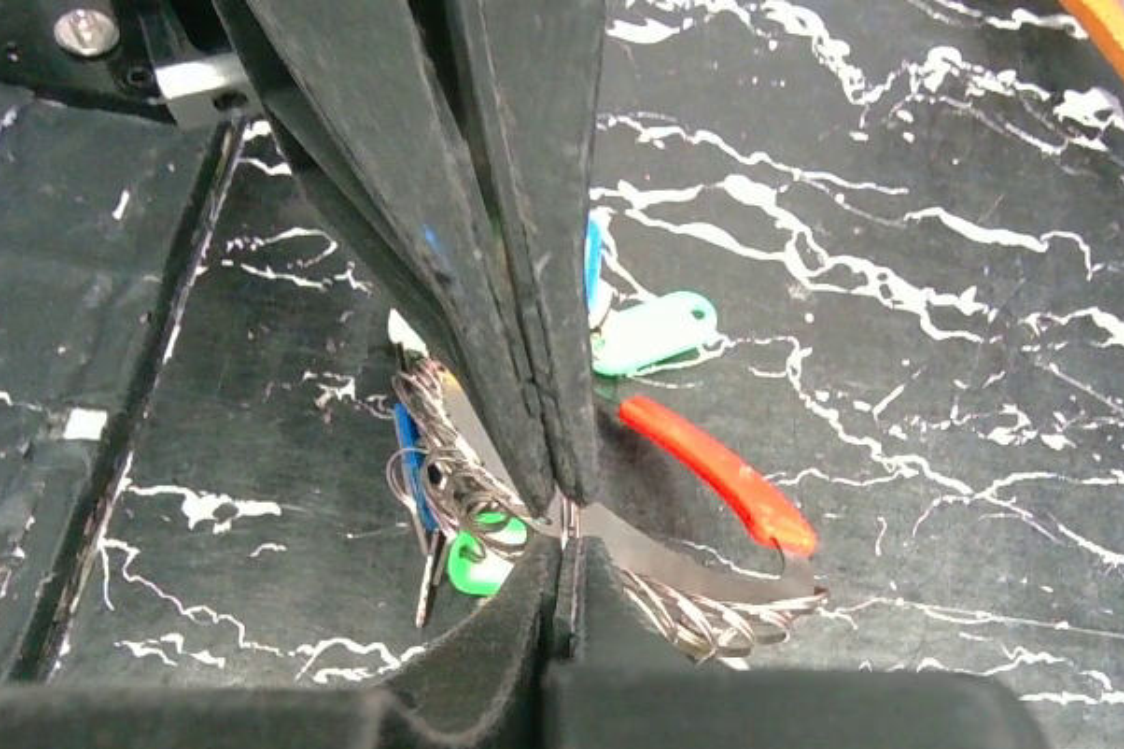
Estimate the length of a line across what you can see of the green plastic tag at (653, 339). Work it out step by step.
Physical span ≈ 2.1 cm
Endpoints: (642, 303), (661, 361)
Span in the image = √((661 - 642)² + (361 - 303)²) = 61 px
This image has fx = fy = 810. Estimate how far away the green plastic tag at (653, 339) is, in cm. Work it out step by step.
Distance = focal length × physical span / span in the image = 810 × 2.1 / 61 = 27.9 cm
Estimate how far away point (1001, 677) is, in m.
0.256
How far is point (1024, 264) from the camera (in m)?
0.327
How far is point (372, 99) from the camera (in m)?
0.096
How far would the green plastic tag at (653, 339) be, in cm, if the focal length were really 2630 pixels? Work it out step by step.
Distance = focal length × physical span / span in the image = 2630 × 2.1 / 61 = 90.5 cm
